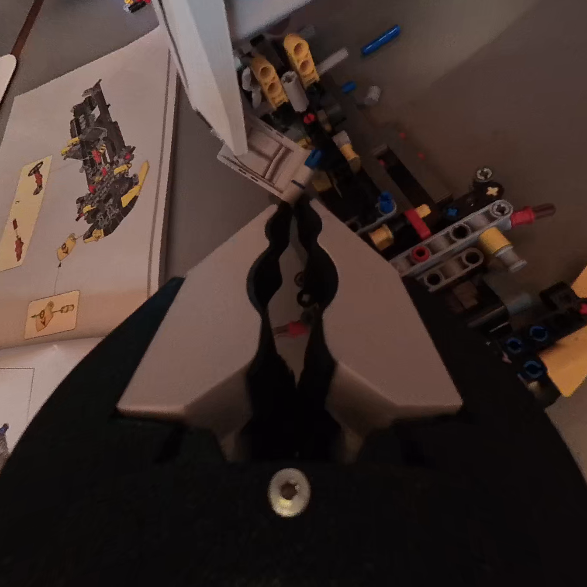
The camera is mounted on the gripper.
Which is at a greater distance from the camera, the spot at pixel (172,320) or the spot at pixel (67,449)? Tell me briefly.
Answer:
the spot at pixel (172,320)
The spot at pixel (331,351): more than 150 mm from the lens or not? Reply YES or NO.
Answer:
NO
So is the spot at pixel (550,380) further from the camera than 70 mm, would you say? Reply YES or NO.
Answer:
YES
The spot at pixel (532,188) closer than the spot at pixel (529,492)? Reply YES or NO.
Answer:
NO
